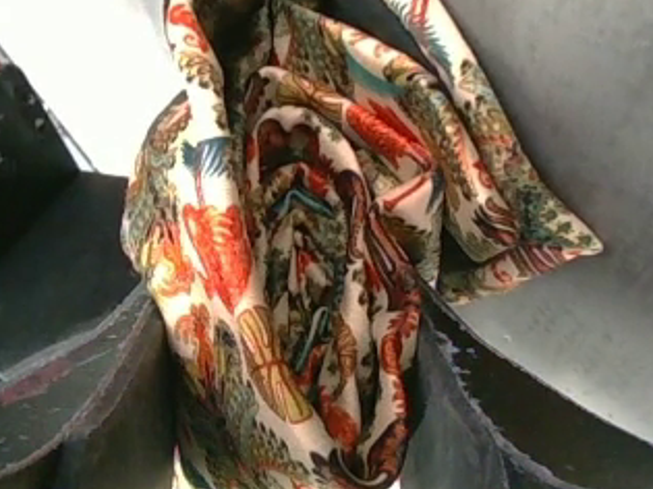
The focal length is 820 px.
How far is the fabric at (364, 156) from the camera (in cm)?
11.8
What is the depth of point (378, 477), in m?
0.11
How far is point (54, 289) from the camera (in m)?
0.18
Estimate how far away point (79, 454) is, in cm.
6.9
